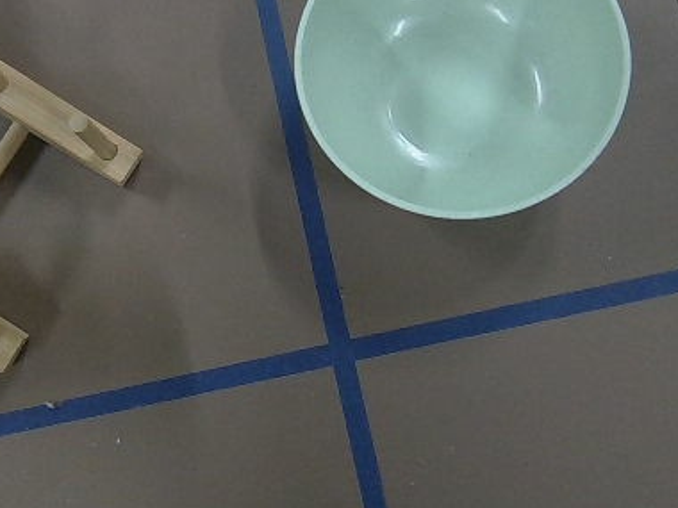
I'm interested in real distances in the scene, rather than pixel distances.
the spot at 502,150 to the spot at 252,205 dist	4.6 in
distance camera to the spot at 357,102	14.5 in
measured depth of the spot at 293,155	15.4 in
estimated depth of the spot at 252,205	15.3 in
